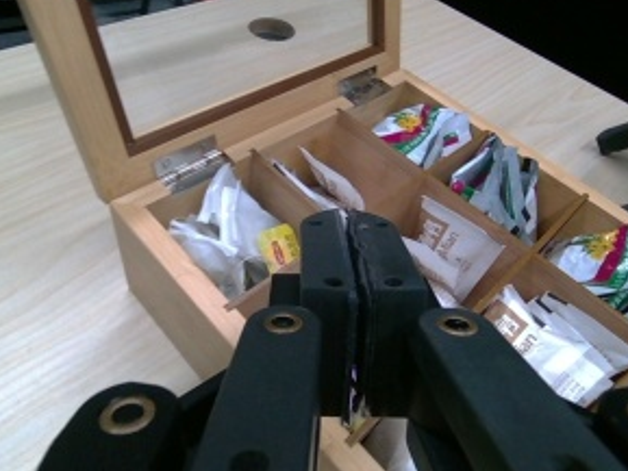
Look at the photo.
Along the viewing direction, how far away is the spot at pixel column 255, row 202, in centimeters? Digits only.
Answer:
24.8
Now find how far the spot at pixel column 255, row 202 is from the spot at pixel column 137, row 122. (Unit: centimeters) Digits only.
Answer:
7.0
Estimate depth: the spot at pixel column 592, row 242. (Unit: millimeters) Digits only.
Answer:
268
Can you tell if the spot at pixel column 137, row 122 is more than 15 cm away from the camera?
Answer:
Yep
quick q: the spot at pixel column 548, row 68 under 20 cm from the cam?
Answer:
Nope
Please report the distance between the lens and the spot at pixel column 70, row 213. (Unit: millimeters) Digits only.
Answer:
306
